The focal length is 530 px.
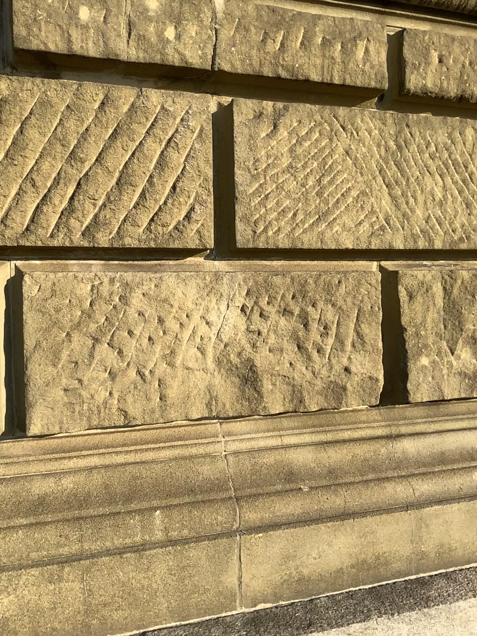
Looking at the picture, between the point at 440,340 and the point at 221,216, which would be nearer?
the point at 221,216

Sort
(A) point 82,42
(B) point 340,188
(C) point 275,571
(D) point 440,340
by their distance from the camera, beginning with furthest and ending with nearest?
1. (D) point 440,340
2. (B) point 340,188
3. (C) point 275,571
4. (A) point 82,42

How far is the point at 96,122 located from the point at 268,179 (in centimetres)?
51

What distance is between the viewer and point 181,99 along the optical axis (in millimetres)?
1509

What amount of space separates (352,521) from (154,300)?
0.89 meters

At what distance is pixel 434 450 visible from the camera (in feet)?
5.81

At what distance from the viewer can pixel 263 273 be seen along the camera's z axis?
5.28 feet

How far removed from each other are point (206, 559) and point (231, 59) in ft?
4.67

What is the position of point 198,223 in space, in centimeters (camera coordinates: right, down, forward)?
(-11, -25, 154)

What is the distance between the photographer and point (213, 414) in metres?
1.61

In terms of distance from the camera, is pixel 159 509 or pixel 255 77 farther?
pixel 255 77

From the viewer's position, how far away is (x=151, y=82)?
4.89ft

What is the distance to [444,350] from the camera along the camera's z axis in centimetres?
177

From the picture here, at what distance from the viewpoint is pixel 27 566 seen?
1348mm

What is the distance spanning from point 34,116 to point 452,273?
4.51 feet

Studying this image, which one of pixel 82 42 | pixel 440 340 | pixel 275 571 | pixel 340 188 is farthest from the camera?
pixel 440 340

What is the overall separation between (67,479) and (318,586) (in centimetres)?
81

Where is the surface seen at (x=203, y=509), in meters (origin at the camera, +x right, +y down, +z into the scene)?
(-0.09, 0.55, 1.47)

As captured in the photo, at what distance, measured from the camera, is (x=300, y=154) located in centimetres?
161

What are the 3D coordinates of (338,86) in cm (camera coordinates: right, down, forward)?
(32, -73, 171)

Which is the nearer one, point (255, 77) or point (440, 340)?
point (255, 77)

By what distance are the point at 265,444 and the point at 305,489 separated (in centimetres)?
18

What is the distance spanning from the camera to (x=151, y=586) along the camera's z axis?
1.42m
